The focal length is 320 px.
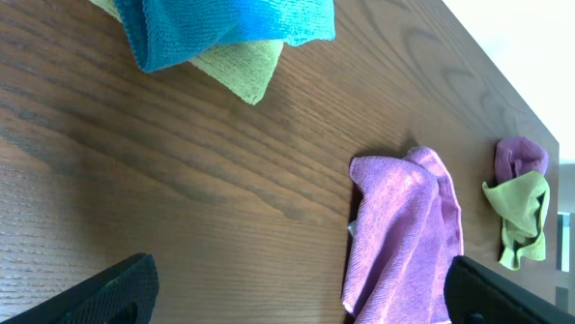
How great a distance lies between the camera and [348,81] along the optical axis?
31.8cm

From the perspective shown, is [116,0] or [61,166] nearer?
[116,0]

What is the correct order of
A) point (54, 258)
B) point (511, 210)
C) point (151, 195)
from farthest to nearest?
point (511, 210)
point (151, 195)
point (54, 258)

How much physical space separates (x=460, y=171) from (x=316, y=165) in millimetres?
298

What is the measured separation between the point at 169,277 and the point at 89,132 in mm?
103

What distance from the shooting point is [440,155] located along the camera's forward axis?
432mm

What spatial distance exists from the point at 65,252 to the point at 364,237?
0.794 ft

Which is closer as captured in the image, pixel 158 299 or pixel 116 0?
pixel 116 0

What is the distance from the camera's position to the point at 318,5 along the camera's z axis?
0.20 meters

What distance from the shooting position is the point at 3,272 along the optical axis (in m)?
0.16

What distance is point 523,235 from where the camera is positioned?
56.1 centimetres

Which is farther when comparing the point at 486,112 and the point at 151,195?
the point at 486,112

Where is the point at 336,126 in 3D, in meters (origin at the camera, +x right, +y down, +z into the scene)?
(0.048, -0.035, 0.307)

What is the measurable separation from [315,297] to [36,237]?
8.41 inches

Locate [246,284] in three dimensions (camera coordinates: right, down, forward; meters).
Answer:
(-0.031, 0.095, 0.243)

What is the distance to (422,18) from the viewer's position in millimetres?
413

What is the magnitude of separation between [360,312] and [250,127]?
21.3 centimetres

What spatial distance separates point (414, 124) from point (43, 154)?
1.207 ft

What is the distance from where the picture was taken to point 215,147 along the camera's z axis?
0.753 feet

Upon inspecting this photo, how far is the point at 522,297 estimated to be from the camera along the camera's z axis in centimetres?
6.5

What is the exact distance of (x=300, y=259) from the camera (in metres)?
0.28

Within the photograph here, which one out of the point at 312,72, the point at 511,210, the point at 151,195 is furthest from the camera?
the point at 511,210

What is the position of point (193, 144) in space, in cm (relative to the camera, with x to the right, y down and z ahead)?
(-6.5, -1.2, 22.0)
